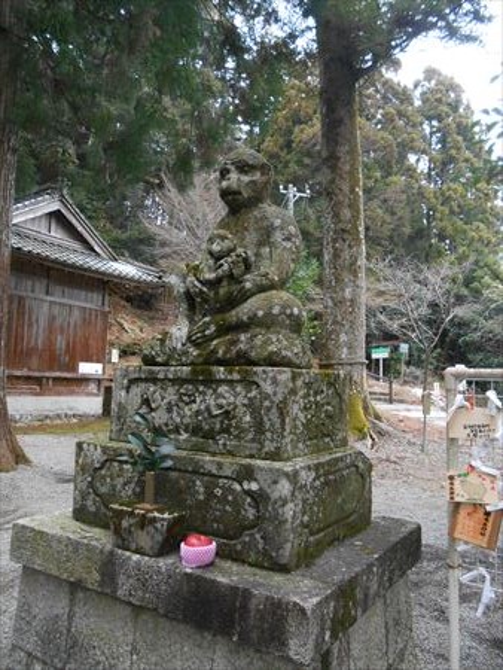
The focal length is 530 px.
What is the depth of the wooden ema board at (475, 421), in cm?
220.3
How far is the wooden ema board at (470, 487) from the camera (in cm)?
211.1
